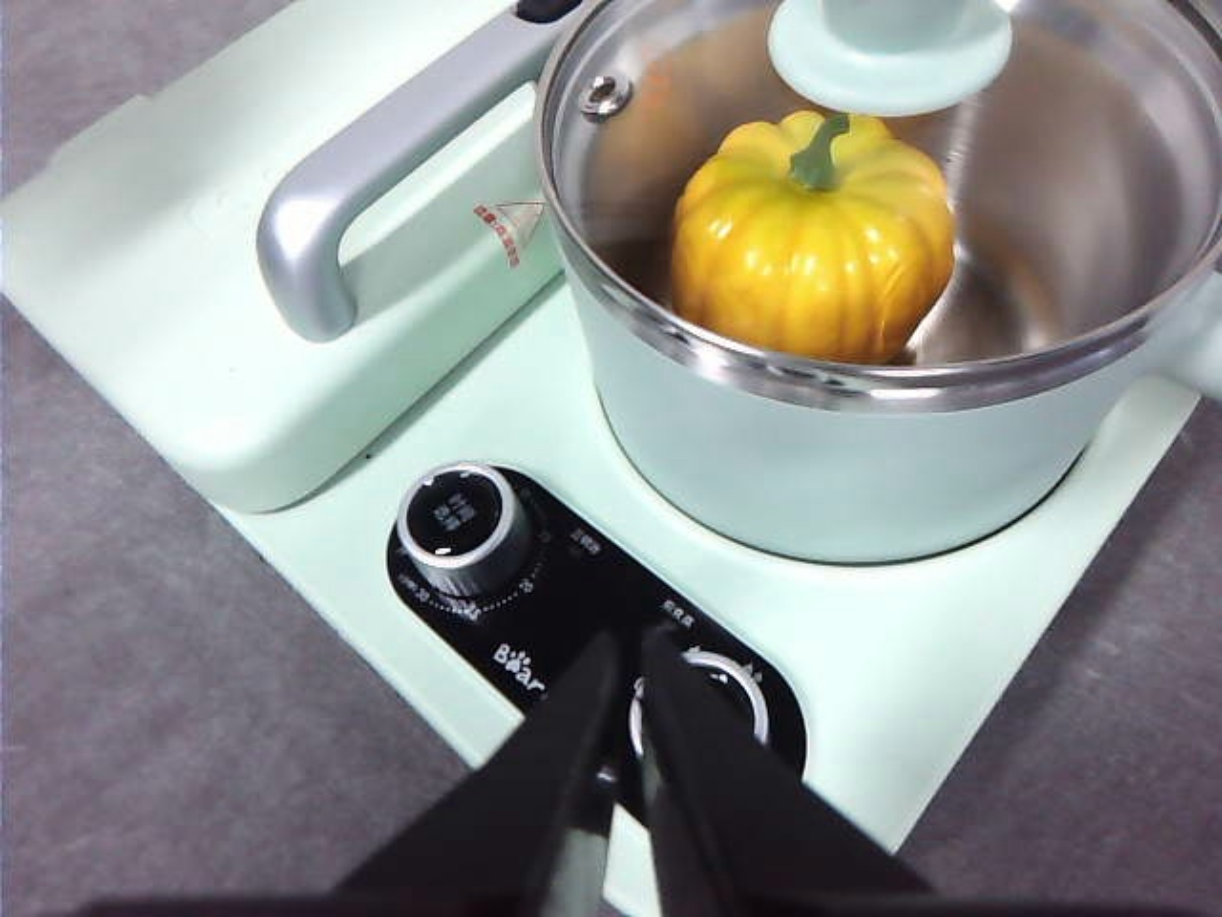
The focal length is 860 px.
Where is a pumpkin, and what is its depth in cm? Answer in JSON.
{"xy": [814, 228], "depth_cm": 22.5}
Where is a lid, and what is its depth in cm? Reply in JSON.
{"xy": [890, 62], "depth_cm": 18.0}
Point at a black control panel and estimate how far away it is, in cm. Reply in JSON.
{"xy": [571, 612], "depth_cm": 23.8}
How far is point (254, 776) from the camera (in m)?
0.282
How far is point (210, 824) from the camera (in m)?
0.275
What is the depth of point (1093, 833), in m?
0.248
